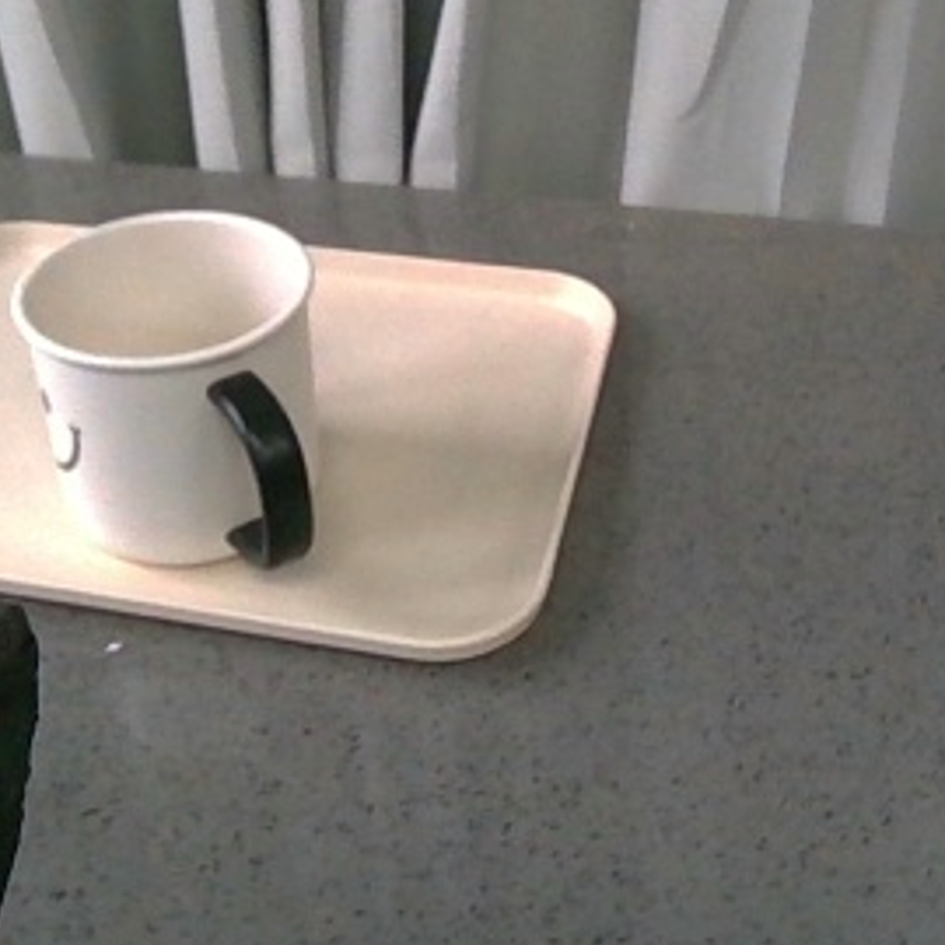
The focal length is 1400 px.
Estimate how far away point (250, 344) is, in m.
0.413
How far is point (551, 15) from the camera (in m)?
0.655
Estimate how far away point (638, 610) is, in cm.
44.6
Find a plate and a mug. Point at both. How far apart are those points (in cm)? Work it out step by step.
Plate: at (467, 425), depth ≈ 53.0 cm
Mug: at (162, 390), depth ≈ 40.6 cm
Offset across the image ≈ 8.7 cm
Depth offset = 53.0 − 40.6 = 12.4 cm
Straight-line distance = √(offset across the image² + depth offset²) = √(8.7² + 12.4²) = 15.1 cm
